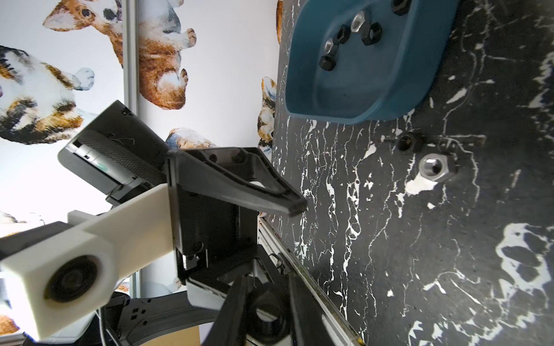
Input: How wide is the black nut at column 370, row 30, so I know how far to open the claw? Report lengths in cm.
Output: Around 2.6 centimetres, I'd say.
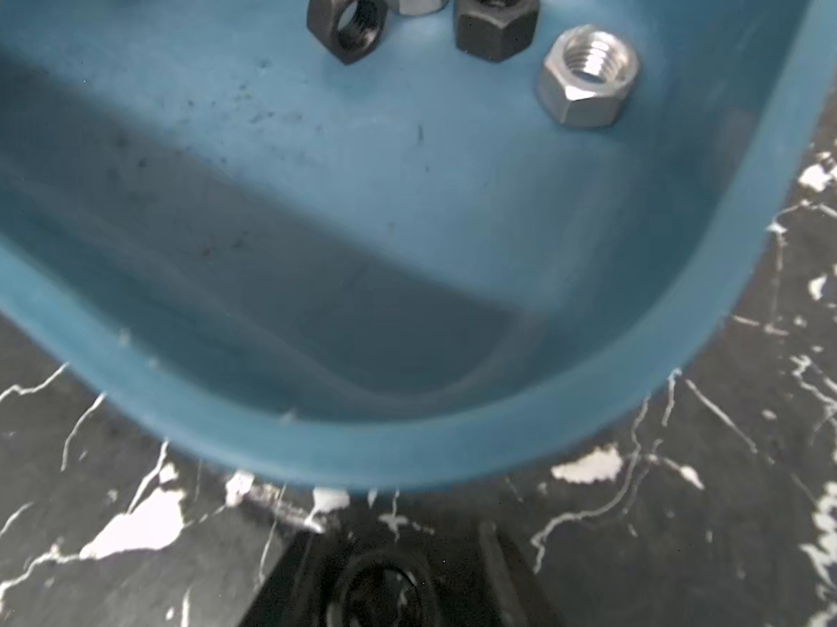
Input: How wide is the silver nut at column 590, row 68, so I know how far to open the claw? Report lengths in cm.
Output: Around 2.4 centimetres, I'd say.
